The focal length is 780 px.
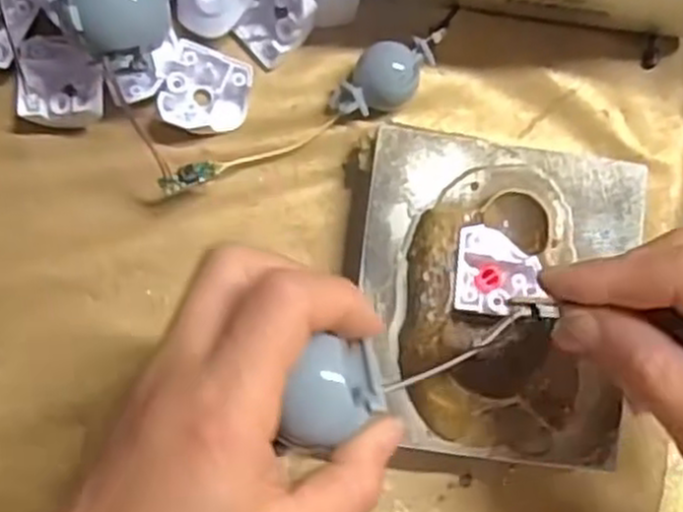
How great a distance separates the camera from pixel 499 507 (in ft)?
0.982

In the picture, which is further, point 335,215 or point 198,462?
point 335,215

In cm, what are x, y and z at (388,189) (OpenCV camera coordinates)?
(1.7, -2.3, 28.9)

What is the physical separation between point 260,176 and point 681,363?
0.167m

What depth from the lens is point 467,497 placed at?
0.978ft

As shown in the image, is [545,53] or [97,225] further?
[545,53]

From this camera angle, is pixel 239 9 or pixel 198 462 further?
pixel 239 9

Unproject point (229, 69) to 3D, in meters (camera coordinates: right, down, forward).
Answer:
(-0.043, -0.070, 0.303)

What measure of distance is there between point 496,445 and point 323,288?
11.4cm

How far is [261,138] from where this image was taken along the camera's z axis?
311 mm

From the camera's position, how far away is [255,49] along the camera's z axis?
12.43 inches

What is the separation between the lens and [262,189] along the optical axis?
1.011 ft

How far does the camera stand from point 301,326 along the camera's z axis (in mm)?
199

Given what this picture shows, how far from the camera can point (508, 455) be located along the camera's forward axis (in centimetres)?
28.1

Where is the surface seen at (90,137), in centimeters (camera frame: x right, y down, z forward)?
(-9.7, -4.5, 30.4)

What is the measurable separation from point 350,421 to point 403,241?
3.44 inches

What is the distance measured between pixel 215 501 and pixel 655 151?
0.236 meters

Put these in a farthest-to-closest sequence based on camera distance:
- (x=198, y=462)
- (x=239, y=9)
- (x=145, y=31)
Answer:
(x=239, y=9), (x=145, y=31), (x=198, y=462)

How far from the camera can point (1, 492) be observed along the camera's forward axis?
0.277 m

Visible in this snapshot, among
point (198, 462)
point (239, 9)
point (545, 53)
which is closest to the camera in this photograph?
point (198, 462)

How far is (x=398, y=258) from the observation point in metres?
0.286

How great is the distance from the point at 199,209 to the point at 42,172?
0.060m

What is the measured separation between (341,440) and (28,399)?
133 millimetres
